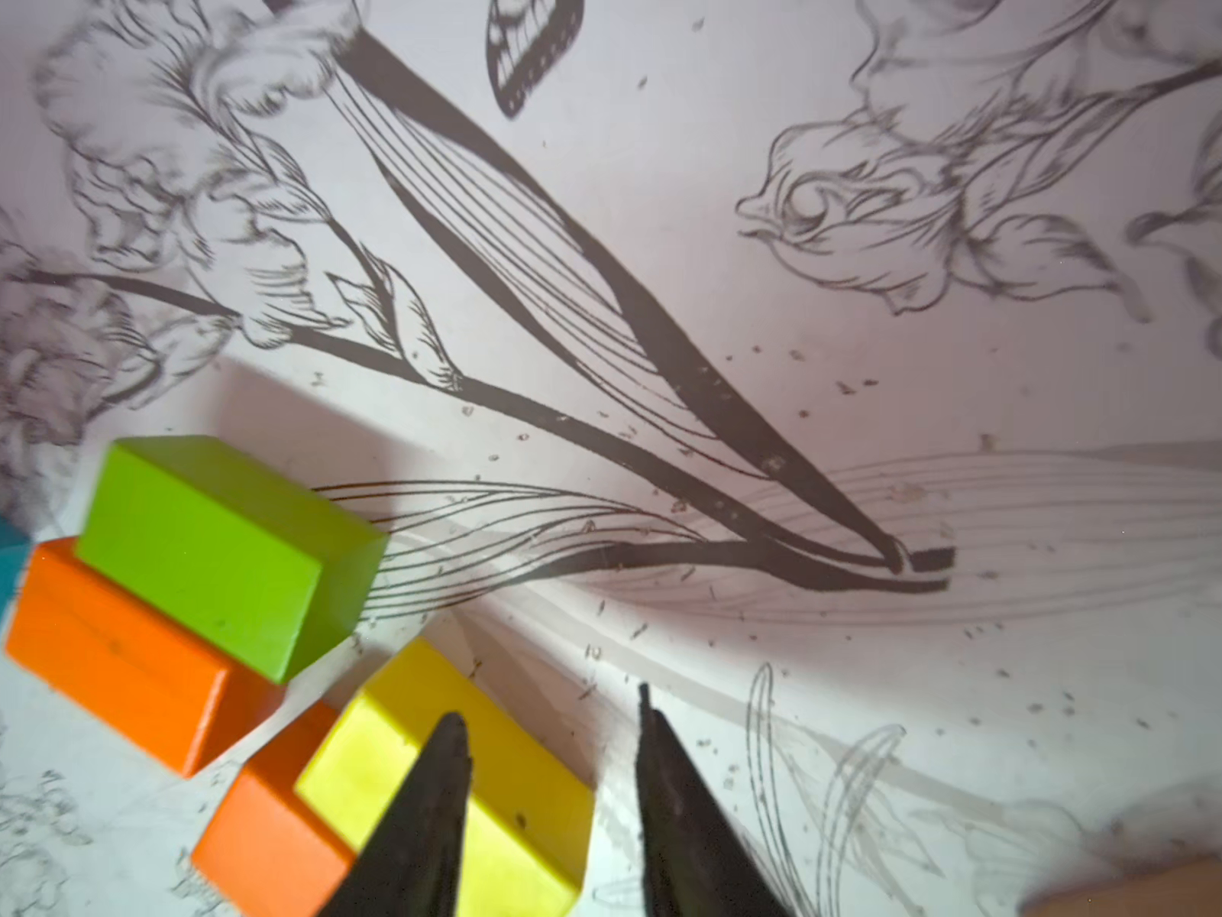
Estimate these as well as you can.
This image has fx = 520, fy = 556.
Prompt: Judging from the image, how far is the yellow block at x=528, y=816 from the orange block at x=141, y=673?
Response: I get 0.095 metres.

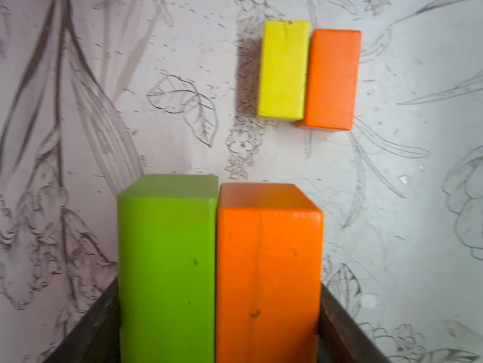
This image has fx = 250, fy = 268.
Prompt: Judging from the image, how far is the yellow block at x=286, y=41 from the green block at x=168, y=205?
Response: I get 0.137 metres.

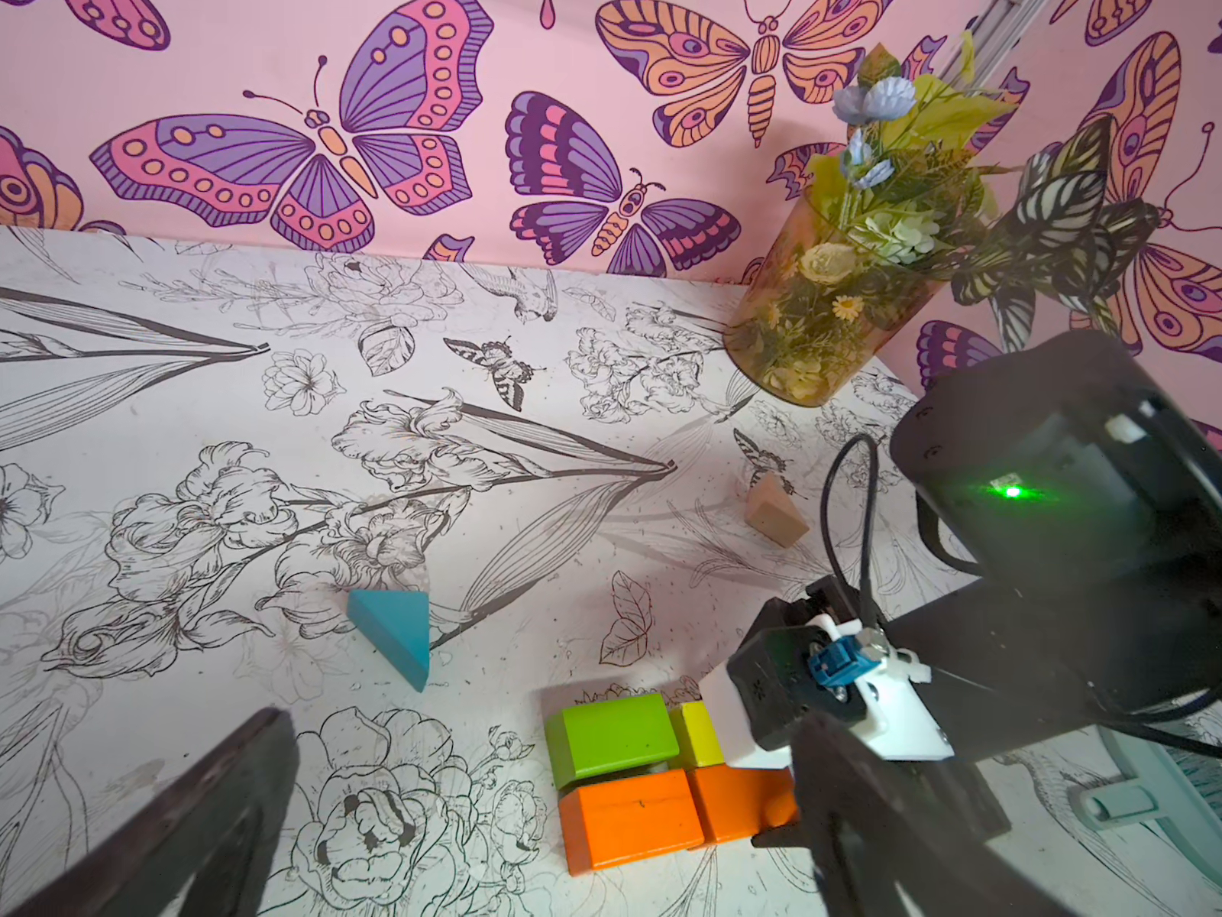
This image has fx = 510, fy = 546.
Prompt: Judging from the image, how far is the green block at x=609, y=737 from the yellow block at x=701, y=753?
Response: I get 0.053 metres.

